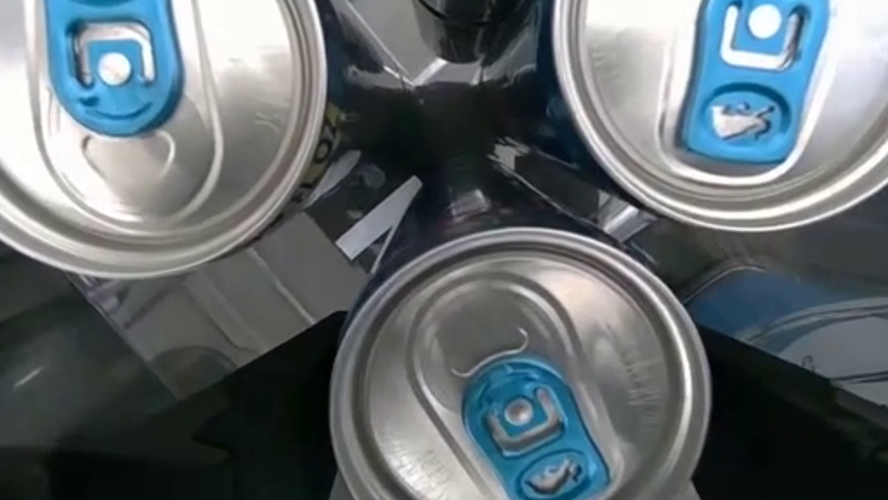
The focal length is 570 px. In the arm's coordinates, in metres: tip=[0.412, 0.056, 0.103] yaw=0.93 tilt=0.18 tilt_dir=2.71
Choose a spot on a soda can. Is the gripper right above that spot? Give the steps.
Soda can: at (517, 386)
Going straight down, the gripper lands at: (507, 326)
Offset right in the picture ≈ -0.001 m
Offset up in the picture ≈ 0.004 m
Picture right, in the arm's axes = (cos(yaw), sin(yaw)) = (cos(0.93), sin(0.93)) = (0.598, 0.802)
Picture up, in the arm's axes = (-sin(yaw), cos(yaw)) = (-0.802, 0.598)
Move = offset right × picture right + offset up × picture up = -0.001 × (0.598, 0.802) + 0.004 × (-0.802, 0.598) = (-0.004, 0.002) m
New position = tip + move = (0.412, 0.056) + (-0.004, 0.002) = (0.408, 0.058) m
Distance to move = √((-0.004)² + 0.002²) = 0.004 m
Lined up (within 0.02 m)? 0.004 < 0.02, so yes
